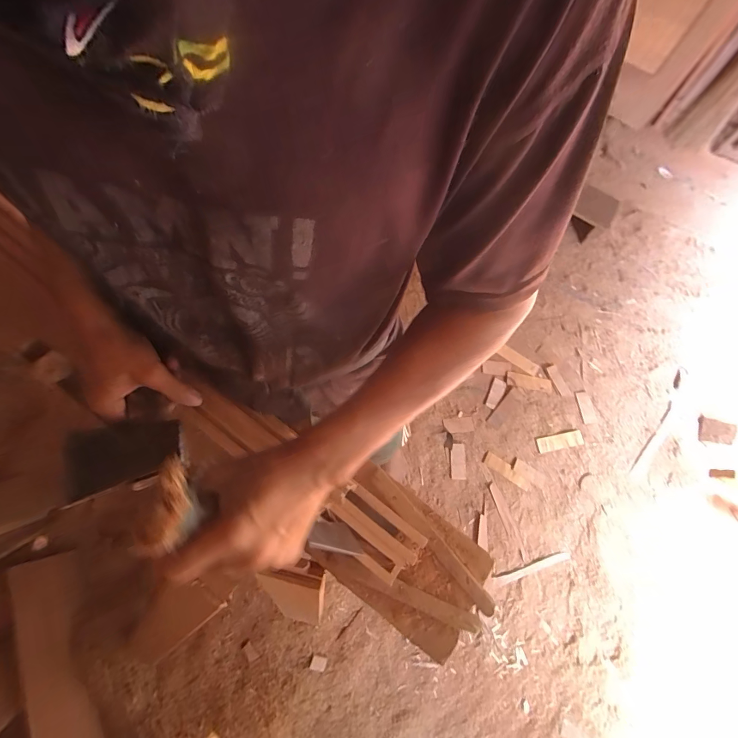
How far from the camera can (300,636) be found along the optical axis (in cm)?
95.2

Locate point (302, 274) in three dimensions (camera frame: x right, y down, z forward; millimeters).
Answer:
(-40, -57, 208)

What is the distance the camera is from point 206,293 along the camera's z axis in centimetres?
25.0

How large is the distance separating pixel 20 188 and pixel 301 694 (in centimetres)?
118.1

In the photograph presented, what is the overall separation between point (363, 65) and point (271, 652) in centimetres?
121.0

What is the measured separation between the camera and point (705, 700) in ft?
4.333

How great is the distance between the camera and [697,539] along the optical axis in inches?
46.76

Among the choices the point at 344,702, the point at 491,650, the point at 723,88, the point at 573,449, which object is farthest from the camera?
the point at 723,88

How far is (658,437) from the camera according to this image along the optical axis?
1.364 meters

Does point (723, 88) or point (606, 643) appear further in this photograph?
point (723, 88)

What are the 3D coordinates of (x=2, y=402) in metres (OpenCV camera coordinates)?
(-1.211, 0.110, 1.145)

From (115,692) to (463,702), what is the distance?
90.8cm

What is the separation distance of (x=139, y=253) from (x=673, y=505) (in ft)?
5.473

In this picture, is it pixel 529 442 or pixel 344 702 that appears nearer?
pixel 344 702

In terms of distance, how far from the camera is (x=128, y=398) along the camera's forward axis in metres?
0.375

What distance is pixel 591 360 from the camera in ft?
4.858

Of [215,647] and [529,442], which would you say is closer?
[215,647]

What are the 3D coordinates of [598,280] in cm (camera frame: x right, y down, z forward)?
(106.9, -41.4, 161.7)

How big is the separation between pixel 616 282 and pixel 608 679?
1520 millimetres

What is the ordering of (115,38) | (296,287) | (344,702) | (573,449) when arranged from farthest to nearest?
(573,449), (344,702), (296,287), (115,38)

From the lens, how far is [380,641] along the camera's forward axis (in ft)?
3.332

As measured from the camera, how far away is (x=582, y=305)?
1.576 meters

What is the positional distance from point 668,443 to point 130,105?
1802 mm
